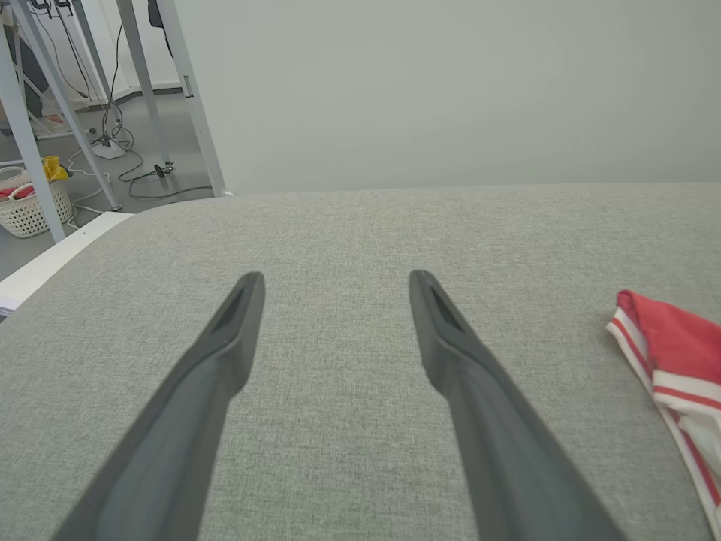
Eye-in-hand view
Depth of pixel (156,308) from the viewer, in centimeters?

Maybe 26.9 centimeters.

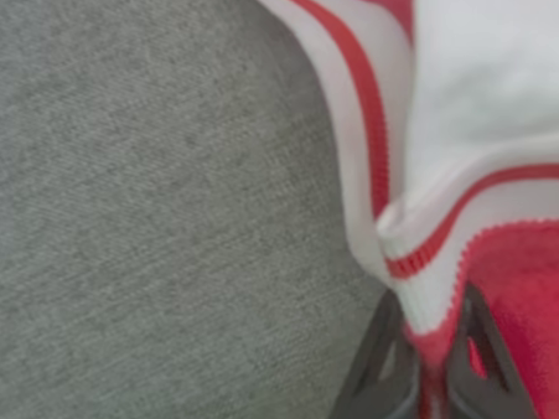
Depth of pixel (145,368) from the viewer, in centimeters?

Maybe 12.7 centimeters.

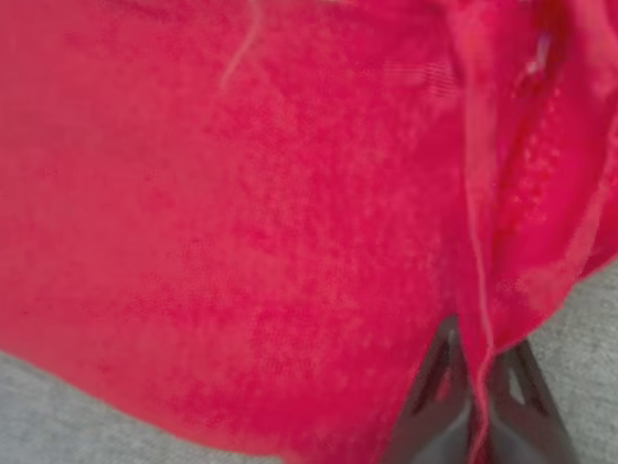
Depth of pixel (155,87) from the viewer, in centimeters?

Maybe 11.5 centimeters.

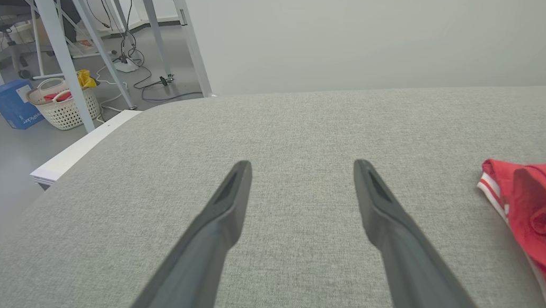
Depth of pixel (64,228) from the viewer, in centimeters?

Maybe 25.0 centimeters.

